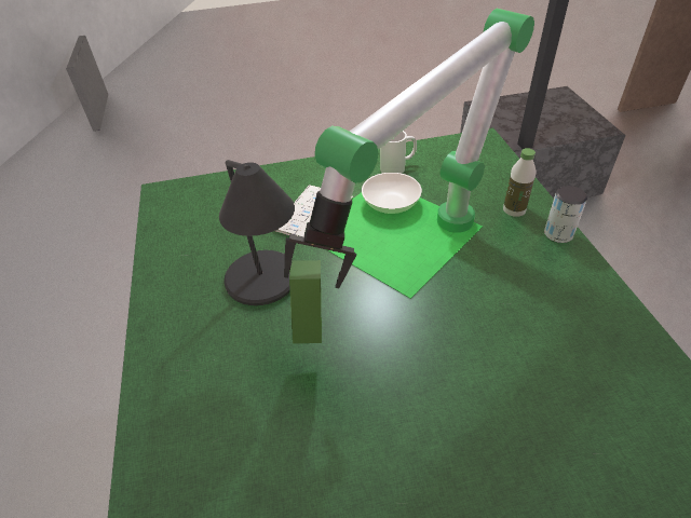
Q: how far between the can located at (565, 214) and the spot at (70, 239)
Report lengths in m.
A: Approx. 2.38 metres
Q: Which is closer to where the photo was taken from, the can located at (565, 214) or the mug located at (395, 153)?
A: The can
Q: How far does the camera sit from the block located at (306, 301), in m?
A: Approx. 0.88 metres
